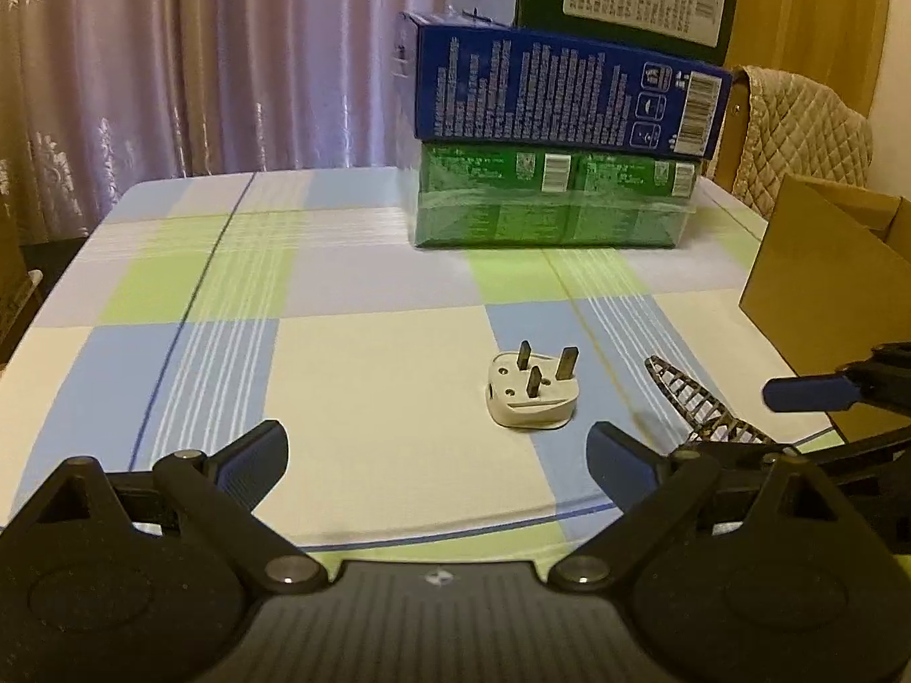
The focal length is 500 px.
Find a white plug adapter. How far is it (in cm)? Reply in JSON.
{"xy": [533, 392], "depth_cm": 26.2}
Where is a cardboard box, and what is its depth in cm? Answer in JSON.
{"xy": [851, 272], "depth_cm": 25.1}
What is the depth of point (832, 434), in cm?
26.3
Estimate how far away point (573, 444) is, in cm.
26.2
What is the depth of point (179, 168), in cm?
122.6
